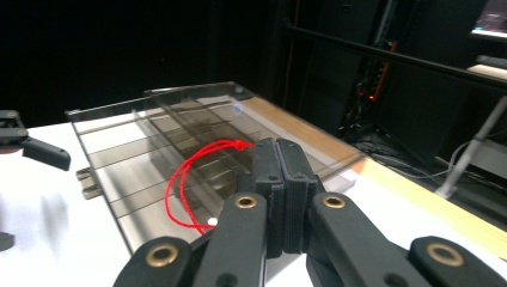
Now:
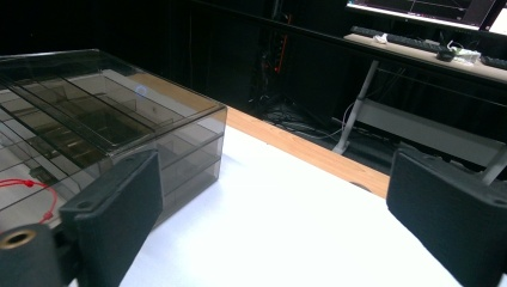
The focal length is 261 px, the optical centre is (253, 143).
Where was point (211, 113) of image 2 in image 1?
[351, 163]
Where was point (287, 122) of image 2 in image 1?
[378, 155]
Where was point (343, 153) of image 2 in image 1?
[449, 200]
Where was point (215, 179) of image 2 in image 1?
hidden
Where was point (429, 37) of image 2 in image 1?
out of view
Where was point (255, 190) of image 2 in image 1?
hidden
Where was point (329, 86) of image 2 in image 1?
[436, 121]
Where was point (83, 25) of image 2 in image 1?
[200, 51]
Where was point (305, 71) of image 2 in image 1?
[407, 101]
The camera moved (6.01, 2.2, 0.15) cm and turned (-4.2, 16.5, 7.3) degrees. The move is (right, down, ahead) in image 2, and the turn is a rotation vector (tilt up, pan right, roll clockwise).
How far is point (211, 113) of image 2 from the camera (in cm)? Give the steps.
Match in image 1: (351, 163)
Lens distortion: small
Corrected for the turn = (351, 163) rotated by (4.2, -16.5, -7.3) degrees = (272, 136)
Shift in x = 272 − 211 = 61 px
Pixels from centre = 272 − 253 = 19 px
Depth = (focal length × move right − pixels from centre × move ahead) / shift = (261 × 6.01 − 19 × 0.15) / 61 = (1568.61 − 2.85) / 61 = 1565.76 / 61 = 25.7 cm
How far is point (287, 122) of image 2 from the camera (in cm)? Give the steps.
Match in image 1: (378, 155)
Lens distortion: small
Corrected for the turn = (378, 155) rotated by (4.2, -16.5, -7.3) degrees = (294, 125)
Shift in x = 294 − 287 = 7 px, too small to triangulate
Estimated depth ≈ 196.6 cm
